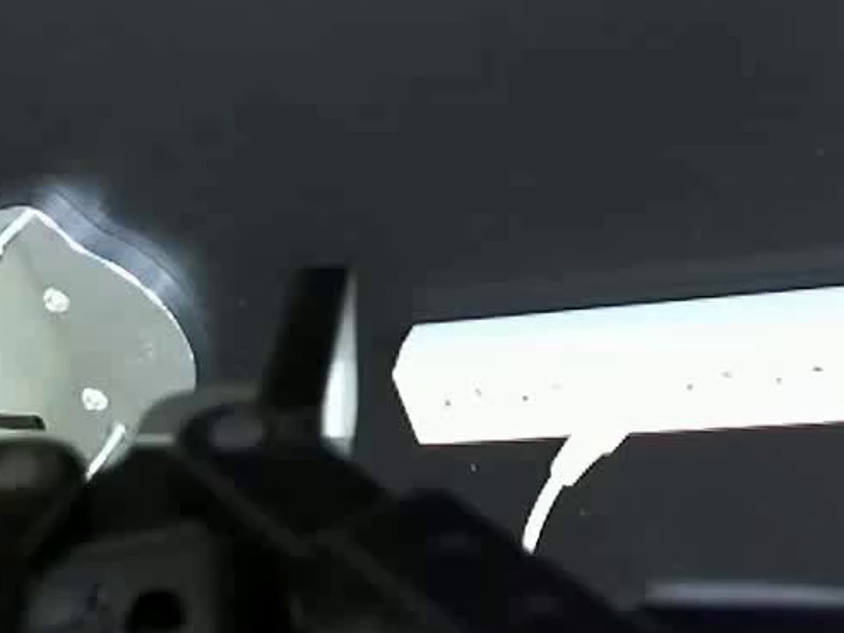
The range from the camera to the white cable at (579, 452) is 602 millimetres.
